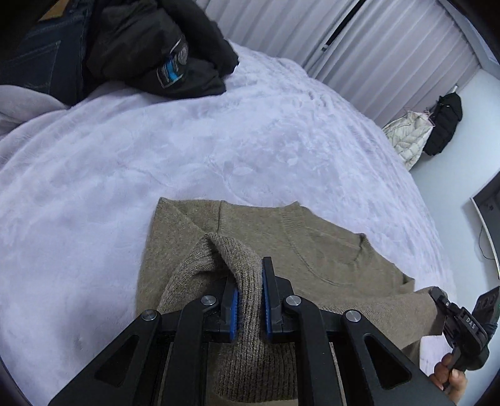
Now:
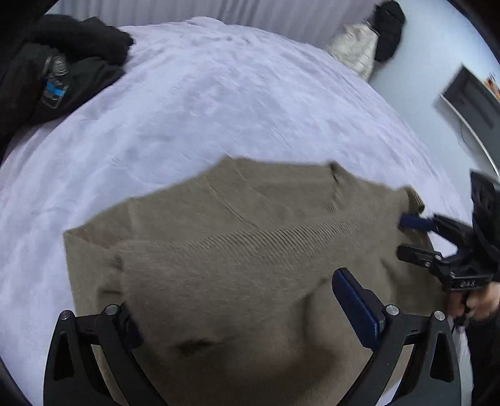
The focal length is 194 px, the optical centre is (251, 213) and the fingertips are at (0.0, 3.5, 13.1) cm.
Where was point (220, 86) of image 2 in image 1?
[300, 143]
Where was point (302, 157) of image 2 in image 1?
[343, 224]
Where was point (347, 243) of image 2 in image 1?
[354, 297]
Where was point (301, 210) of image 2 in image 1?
[333, 260]
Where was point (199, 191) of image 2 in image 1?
[273, 220]
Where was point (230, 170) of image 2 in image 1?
[296, 214]
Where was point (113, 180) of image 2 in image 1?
[210, 180]
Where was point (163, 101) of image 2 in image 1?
[257, 135]
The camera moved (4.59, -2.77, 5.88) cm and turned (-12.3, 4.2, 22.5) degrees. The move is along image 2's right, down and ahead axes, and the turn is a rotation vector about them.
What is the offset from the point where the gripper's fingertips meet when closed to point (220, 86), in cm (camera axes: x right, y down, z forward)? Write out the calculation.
Match in image 1: (300, 143)
Lens distortion: too large to triangulate
Depth: about 24.8 cm
Right of the camera: about -4.8 cm
Down from the camera: about -19.5 cm
Offset = (right, down, depth) - fingertips = (-4.8, -19.5, 24.8) - (0.0, 3.5, 13.1) = (-4.8, -23.0, 11.7) cm
Between the fingers? no
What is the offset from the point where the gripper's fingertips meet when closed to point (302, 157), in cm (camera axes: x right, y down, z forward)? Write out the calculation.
Match in image 1: (343, 224)
Lens distortion: too large to triangulate
Depth: about 22.3 cm
Right of the camera: about 6.3 cm
Down from the camera: about -6.9 cm
Offset = (right, down, depth) - fingertips = (6.3, -6.9, 22.3) - (0.0, 3.5, 13.1) = (6.3, -10.4, 9.2) cm
Between the fingers? no
